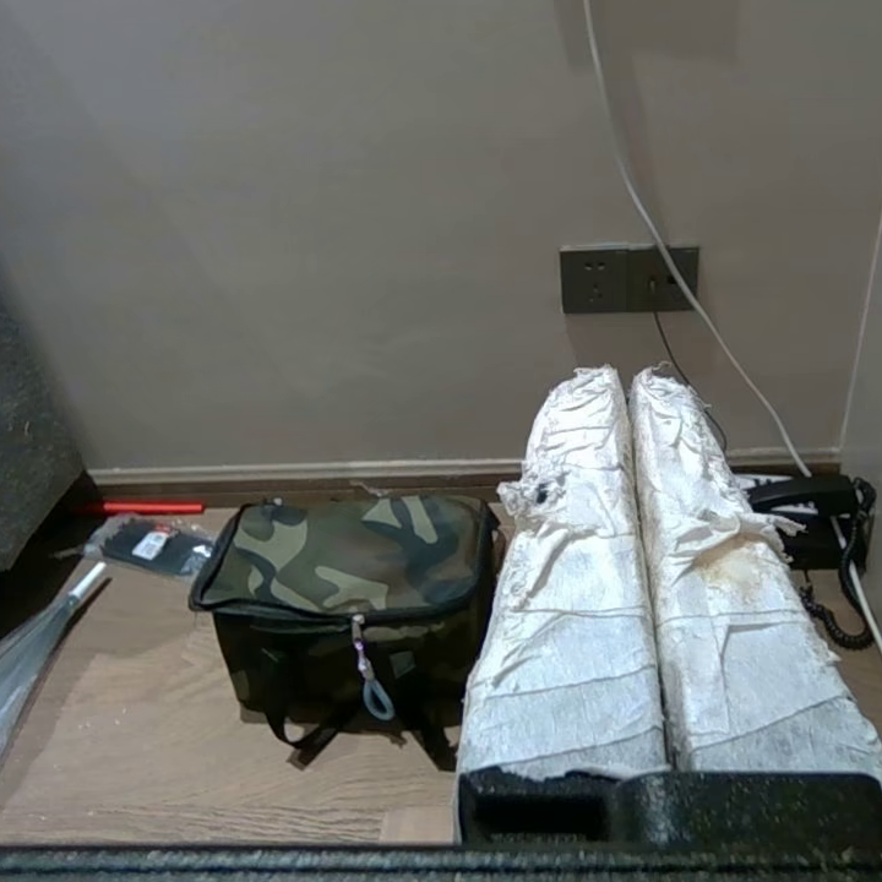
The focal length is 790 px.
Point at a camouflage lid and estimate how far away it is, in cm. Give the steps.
Position in the image: (360, 555)
Edges: (221, 557), (483, 557)
Size in the image = 483 - 221 = 262 px
Real size: about 30.5 cm
Depth = focal length * real size / size in the image = 790 * 30.5 / 262 = 92.0 cm
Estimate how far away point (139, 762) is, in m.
0.895
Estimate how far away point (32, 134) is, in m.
0.915
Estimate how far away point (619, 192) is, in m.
0.941
